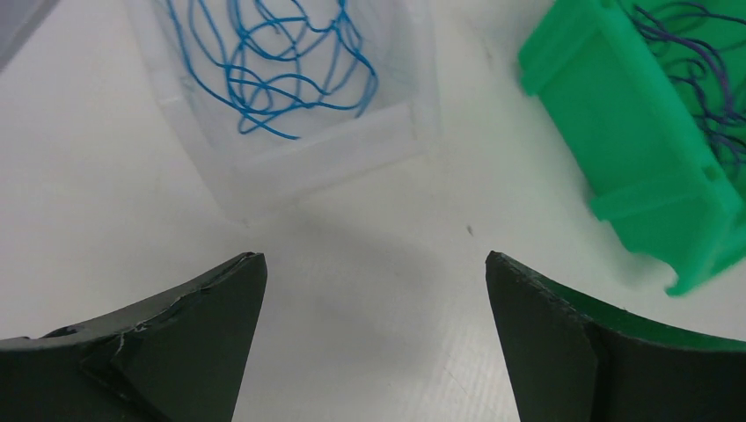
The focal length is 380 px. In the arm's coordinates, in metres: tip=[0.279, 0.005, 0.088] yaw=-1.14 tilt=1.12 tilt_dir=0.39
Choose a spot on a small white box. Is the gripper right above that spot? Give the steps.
Small white box: at (259, 169)
Spot straight below the gripper: (365, 277)
Gap right in the image ≈ -0.054 m
Gap up in the image ≈ 0.048 m
Image right, in the arm's axes = (cos(yaw), sin(yaw)) = (cos(-1.14), sin(-1.14)) = (0.418, -0.909)
Image up, in the arm's axes = (-sin(yaw), cos(yaw)) = (0.909, 0.418)
Move = gap right × image right + gap up × image up = -0.054 × (0.418, -0.909) + 0.048 × (0.909, 0.418) = (0.021, 0.069) m
Target = tip + move = (0.279, 0.005) + (0.021, 0.069) = (0.300, 0.074) m
Length of the move = √(0.021² + 0.069²) = 0.072 m
Lined up (within 0.02 m)? 0.072 ≥ 0.02, so no
